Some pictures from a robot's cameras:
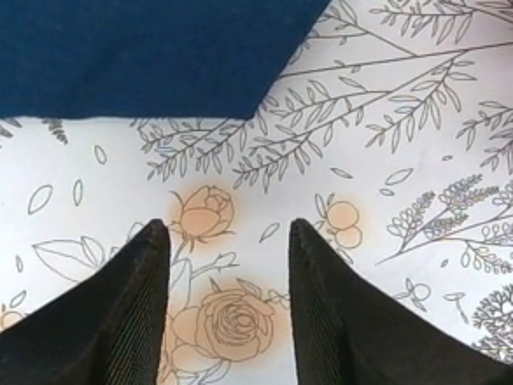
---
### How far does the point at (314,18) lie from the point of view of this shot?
0.209 m.

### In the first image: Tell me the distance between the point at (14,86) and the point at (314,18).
0.098 m.

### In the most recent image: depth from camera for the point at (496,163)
0.219 m.

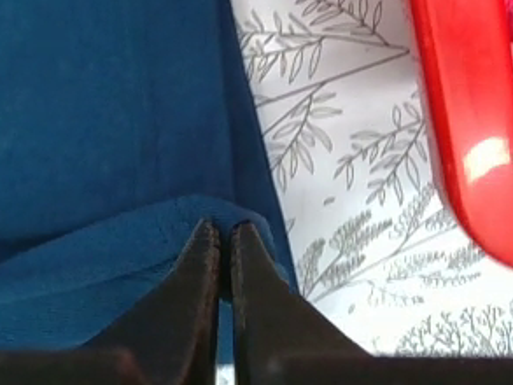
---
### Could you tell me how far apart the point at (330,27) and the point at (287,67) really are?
0.015 m.

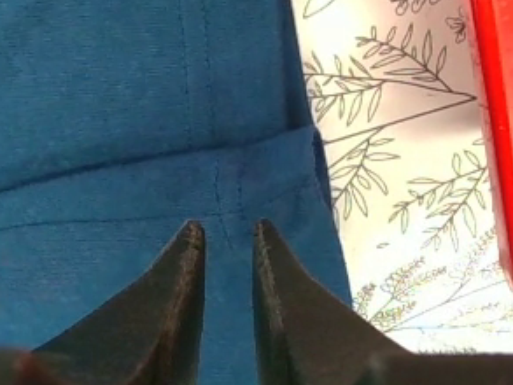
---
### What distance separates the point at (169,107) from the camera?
0.184 m.

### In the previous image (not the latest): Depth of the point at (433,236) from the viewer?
0.202 m.

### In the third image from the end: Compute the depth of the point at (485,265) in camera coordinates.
0.227 m.

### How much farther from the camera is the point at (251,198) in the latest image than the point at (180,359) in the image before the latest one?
0.110 m.

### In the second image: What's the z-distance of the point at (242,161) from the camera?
0.190 m.

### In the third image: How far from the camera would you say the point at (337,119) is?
0.184 m.

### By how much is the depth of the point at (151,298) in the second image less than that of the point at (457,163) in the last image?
0.086 m.

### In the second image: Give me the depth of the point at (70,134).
0.188 m.

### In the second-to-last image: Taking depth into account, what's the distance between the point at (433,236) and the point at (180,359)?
0.138 m.

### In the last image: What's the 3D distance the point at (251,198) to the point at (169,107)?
0.033 m.

